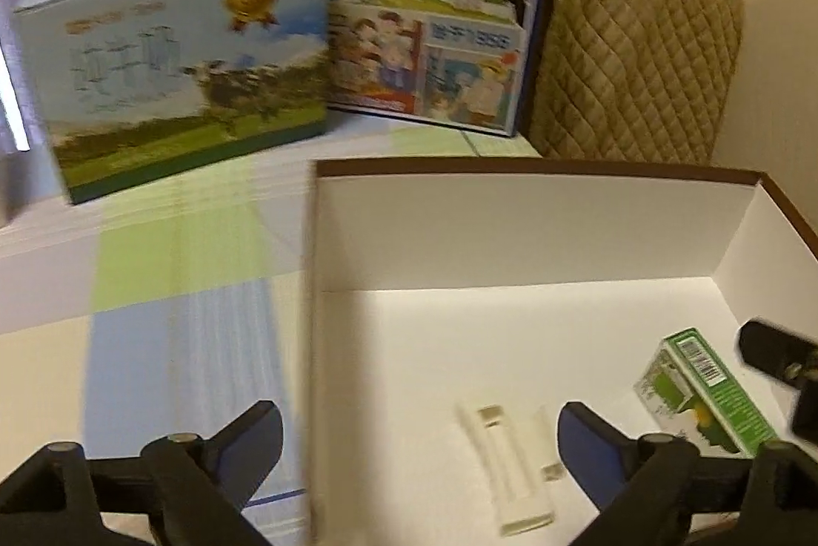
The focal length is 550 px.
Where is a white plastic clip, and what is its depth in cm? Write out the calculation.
Position in the image: (516, 478)
Endpoints: (485, 471), (531, 454)
Size in the image = √((531 − 485)² + (471 − 454)²) = 49 px
Physical size ≈ 2.9 cm
Distance from the camera = focal length × physical size / size in the image = 550 × 2.9 / 49 = 32.6 cm
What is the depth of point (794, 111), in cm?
69.7
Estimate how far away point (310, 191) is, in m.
0.312
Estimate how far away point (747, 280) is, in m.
0.406
